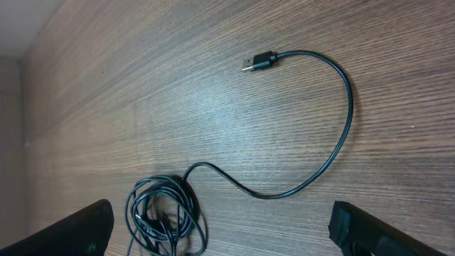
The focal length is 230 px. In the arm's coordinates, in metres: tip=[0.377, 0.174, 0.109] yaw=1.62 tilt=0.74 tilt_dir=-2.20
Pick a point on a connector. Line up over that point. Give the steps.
Connector: pixel (263, 61)
Going straight down, the gripper lands at: (308, 171)
Offset right in the picture ≈ -0.037 m
Offset up in the picture ≈ 0.096 m
Picture right, in the arm's axes = (cos(yaw), sin(yaw)) = (cos(1.62), sin(1.62)) = (-0.049, 0.999)
Picture up, in the arm's axes = (-sin(yaw), cos(yaw)) = (-0.999, -0.049)
Move = offset right · picture right + offset up · picture up = -0.037 · (-0.049, 0.999) + 0.096 · (-0.999, -0.049) = (-0.094, -0.042) m
New position = tip + move = (0.377, 0.174) + (-0.094, -0.042) = (0.283, 0.132) m
Distance to move = √((-0.094)² + (-0.042)²) = 0.103 m
Lined up already (within 0.02 m)? 0.103 ≥ 0.02, so no
